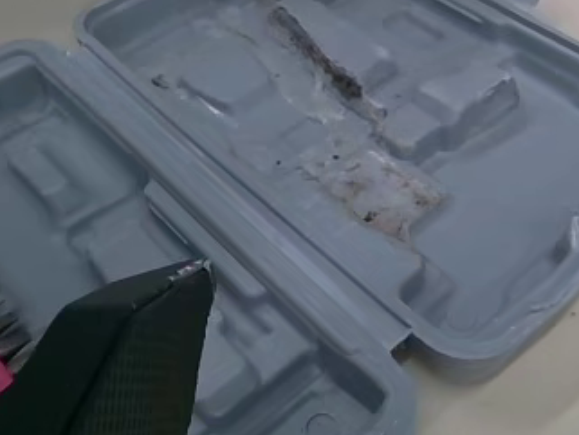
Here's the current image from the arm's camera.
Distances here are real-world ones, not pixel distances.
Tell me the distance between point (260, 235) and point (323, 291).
around 2.7cm
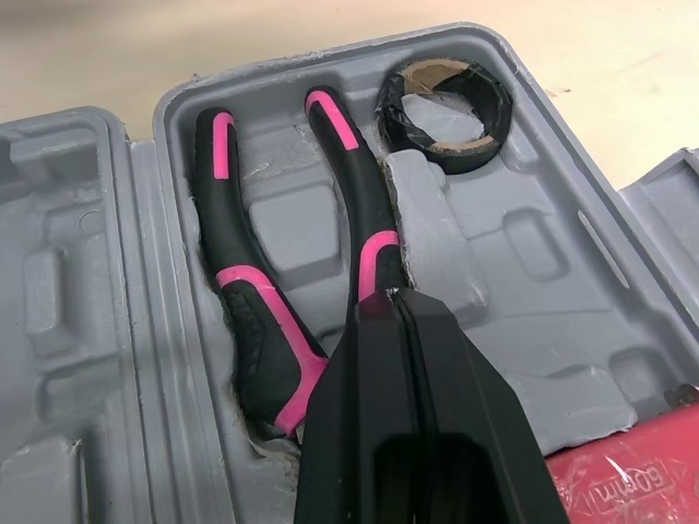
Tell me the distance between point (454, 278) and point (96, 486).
around 9.8cm
